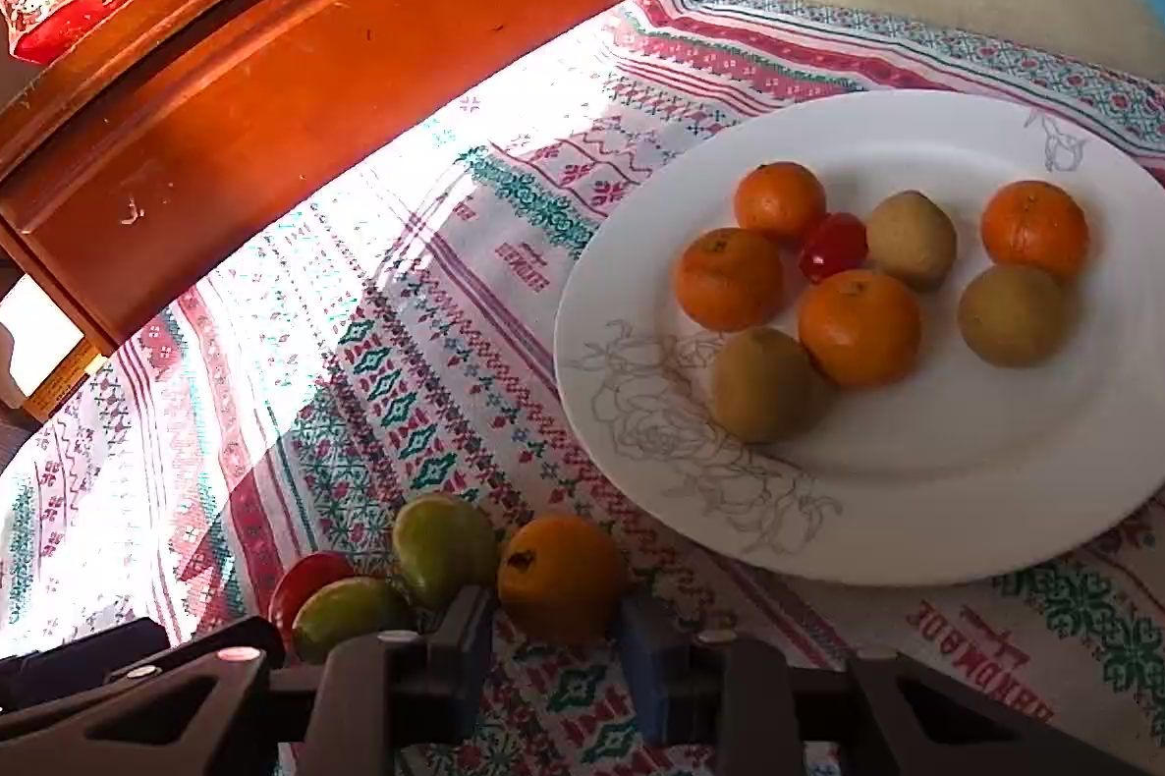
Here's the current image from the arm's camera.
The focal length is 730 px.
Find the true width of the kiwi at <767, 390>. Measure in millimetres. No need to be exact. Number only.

28

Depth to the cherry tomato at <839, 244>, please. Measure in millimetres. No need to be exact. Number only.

195

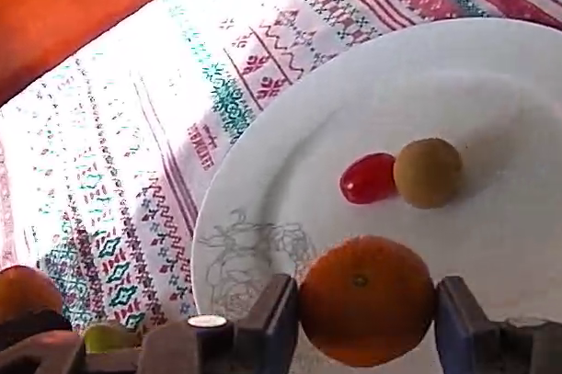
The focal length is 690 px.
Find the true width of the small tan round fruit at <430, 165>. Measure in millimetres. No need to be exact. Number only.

27

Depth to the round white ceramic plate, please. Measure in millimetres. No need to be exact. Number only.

248

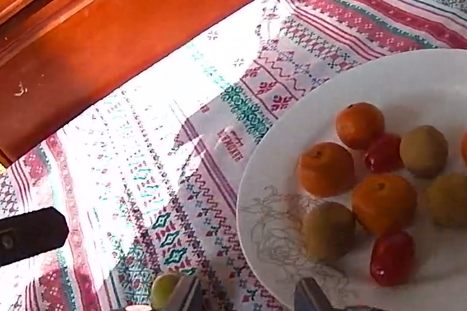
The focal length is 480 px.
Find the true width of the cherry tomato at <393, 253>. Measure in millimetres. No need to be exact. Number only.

20

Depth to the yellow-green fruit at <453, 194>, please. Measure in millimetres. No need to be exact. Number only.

206

